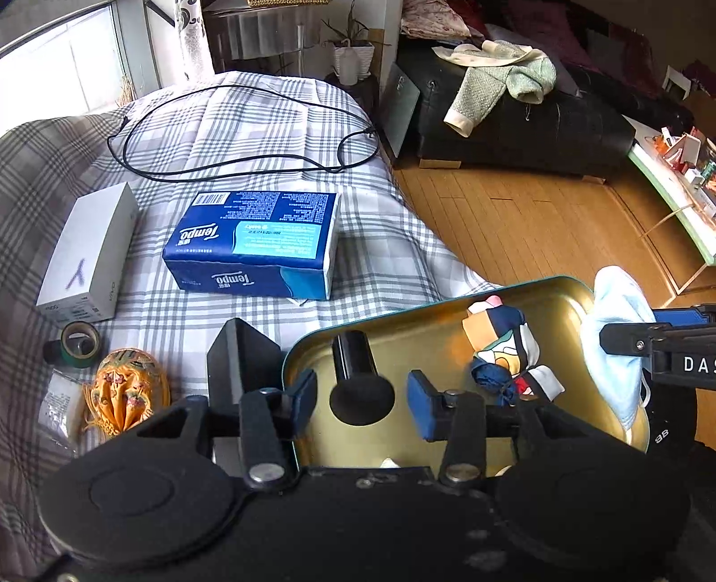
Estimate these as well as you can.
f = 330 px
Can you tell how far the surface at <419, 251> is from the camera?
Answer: 38.4 cm
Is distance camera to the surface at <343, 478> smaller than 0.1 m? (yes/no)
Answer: Yes
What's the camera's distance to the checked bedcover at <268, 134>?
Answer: 48.6 cm
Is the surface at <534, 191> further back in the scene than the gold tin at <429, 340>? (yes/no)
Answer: Yes
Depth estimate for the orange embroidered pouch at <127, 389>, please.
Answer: 21.2 cm
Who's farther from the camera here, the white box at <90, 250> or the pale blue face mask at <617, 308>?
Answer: The white box
